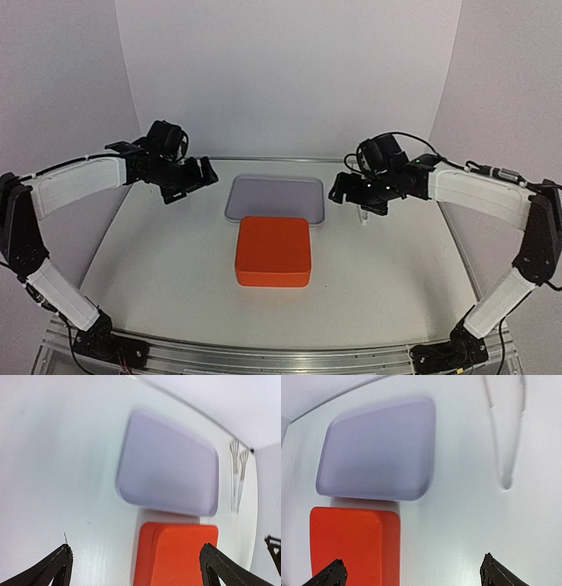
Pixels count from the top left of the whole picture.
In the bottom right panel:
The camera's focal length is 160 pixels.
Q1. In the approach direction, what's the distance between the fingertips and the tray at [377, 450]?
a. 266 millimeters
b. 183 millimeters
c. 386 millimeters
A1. a.

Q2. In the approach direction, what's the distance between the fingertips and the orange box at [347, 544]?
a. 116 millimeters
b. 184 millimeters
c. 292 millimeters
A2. a.

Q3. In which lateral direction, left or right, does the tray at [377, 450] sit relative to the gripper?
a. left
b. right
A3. a.

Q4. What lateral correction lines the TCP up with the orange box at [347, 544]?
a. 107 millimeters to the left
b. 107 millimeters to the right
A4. a.

